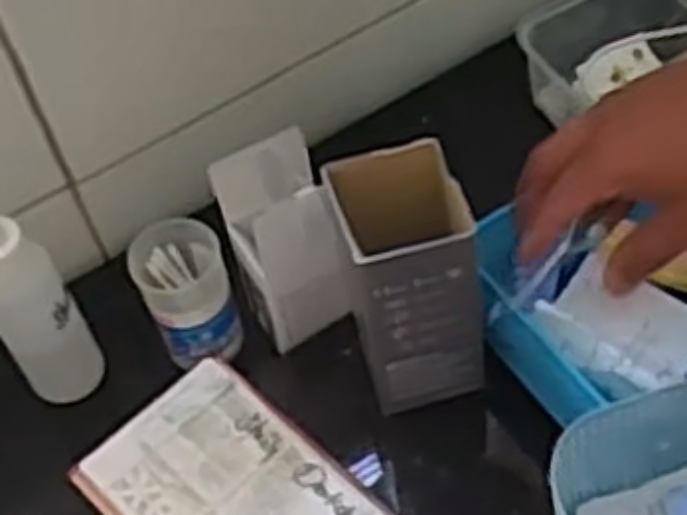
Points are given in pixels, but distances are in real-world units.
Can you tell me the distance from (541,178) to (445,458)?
0.501 feet

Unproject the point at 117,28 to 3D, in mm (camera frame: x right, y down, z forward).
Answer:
(-139, -141, 747)

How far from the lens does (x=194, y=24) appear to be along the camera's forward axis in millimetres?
765

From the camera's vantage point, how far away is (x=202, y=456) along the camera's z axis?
594 mm

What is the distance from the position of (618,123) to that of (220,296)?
23.6 cm

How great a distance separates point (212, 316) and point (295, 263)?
6.0 cm

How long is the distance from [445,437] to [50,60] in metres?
0.339

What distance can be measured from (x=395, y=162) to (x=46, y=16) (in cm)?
29.8

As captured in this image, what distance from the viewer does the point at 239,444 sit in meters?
0.596

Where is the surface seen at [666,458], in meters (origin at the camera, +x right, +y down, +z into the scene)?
(0.151, 0.094, 0.548)

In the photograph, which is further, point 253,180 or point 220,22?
point 220,22

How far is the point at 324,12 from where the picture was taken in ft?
2.571

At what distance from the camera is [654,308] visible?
58.6 centimetres

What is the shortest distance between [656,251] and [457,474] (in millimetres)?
150

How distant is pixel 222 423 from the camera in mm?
603

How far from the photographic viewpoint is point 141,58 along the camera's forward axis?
2.482 feet

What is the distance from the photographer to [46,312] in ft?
1.980

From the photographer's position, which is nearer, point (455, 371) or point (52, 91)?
point (455, 371)

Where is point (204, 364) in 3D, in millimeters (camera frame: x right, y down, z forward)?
(-72, 56, 627)

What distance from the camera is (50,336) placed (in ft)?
2.008
